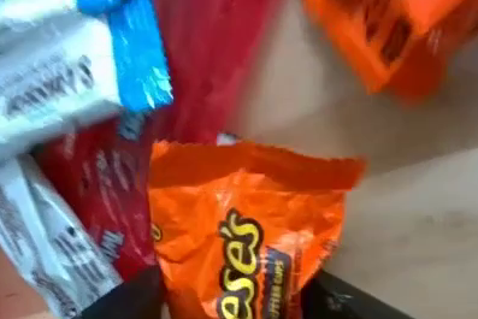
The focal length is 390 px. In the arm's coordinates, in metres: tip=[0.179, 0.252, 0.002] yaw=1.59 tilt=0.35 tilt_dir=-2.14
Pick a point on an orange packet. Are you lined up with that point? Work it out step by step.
Orange packet: at (247, 198)
Where the gripper would land: (235, 286)
Gap right in the image ≈ 0.006 m
Gap up in the image ≈ 0.027 m
Image right, in the arm's axes = (cos(yaw), sin(yaw)) = (cos(1.59), sin(1.59)) = (-0.019, 1.000)
Image up, in the arm's axes = (-sin(yaw), cos(yaw)) = (-1.000, -0.019)
Move = gap right × image right + gap up × image up = 0.006 × (-0.019, 1.000) + 0.027 × (-1.000, -0.019) = (-0.027, 0.005) m
New position = tip + move = (0.179, 0.252) + (-0.027, 0.005) = (0.152, 0.257) m
Distance to move = √((-0.027)² + 0.005²) = 0.027 m
Lined up (within 0.02 m)? 0.027 ≥ 0.02, so no
